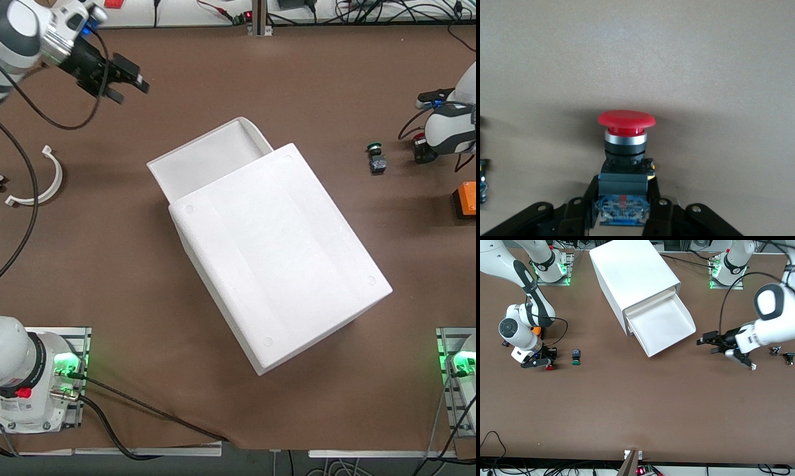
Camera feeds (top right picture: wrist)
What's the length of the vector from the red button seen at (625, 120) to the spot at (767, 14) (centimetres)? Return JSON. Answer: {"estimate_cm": 13}
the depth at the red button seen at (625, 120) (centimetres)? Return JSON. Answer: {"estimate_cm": 12}
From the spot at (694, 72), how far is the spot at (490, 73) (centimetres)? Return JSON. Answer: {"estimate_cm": 16}
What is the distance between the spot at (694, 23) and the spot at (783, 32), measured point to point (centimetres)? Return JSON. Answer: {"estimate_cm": 7}
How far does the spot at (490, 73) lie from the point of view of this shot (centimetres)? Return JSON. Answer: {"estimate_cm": 15}
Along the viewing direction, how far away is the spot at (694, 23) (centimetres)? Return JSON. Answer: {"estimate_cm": 14}
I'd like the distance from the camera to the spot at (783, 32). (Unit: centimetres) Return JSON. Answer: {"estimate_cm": 14}
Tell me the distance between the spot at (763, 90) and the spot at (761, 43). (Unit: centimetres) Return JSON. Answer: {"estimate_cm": 3}
